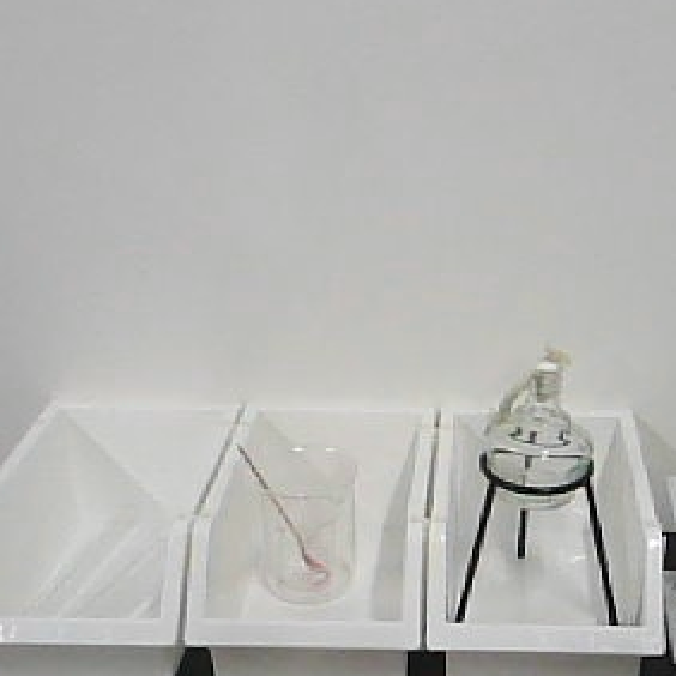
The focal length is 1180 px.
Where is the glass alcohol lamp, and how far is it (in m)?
(533, 461), 0.832 m
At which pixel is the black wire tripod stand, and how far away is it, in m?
(586, 485), 0.959 m
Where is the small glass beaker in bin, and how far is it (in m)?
(312, 492), 0.963 m
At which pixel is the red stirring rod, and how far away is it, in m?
(317, 564), 0.921 m
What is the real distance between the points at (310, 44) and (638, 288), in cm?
30.1
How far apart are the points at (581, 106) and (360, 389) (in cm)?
28.0
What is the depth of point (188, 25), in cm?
83.8
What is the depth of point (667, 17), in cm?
82.2
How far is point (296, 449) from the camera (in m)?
0.954
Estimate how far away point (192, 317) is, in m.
0.924
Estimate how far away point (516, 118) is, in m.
0.855
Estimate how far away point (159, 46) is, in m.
0.843
